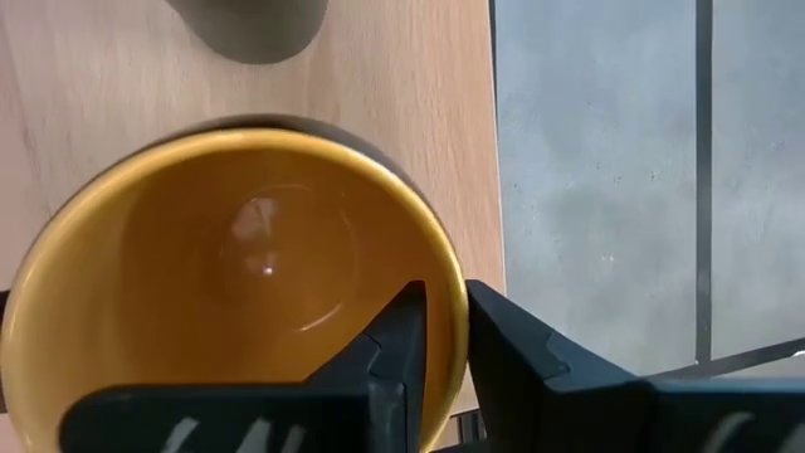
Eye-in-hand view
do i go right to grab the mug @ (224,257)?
nope
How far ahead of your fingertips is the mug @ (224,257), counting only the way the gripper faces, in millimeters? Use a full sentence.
To be level with the mug @ (224,257), the gripper must still advance 28 millimeters.
